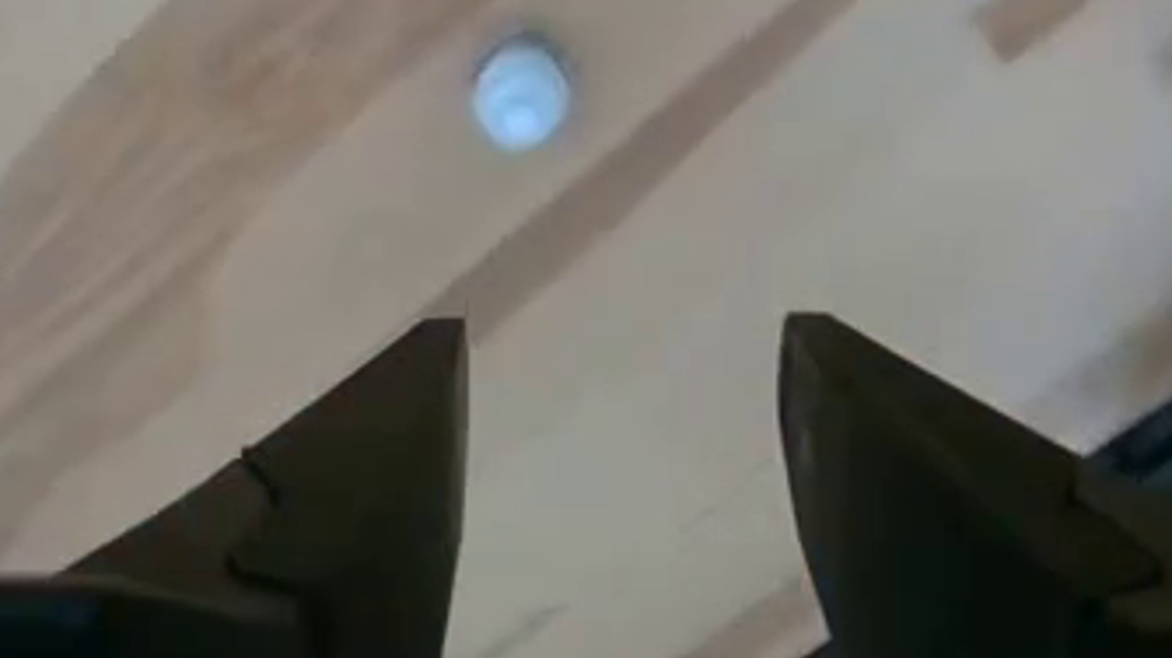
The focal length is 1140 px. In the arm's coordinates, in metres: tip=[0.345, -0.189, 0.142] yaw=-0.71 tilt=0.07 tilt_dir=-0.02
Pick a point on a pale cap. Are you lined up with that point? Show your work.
Pale cap: at (516, 89)
Where the gripper would land: (542, 74)
Offset right in the image ≈ -0.005 m
Offset up in the image ≈ -0.003 m
Image right, in the arm's axes = (cos(yaw), sin(yaw)) = (cos(-0.71), sin(-0.71)) = (0.758, -0.652)
Image up, in the arm's axes = (-sin(yaw), cos(yaw)) = (0.652, 0.758)
Move = offset right × image right + offset up × image up = -0.005 × (0.758, -0.652) + (-0.003) × (0.652, 0.758) = (-0.006, 0.001) m
New position = tip + move = (0.345, -0.189) + (-0.006, 0.001) = (0.339, -0.188) m
Length of the move = √((-0.006)² + 0.001²) = 0.006 m
Lined up (within 0.02 m)? 0.006 < 0.02, so yes
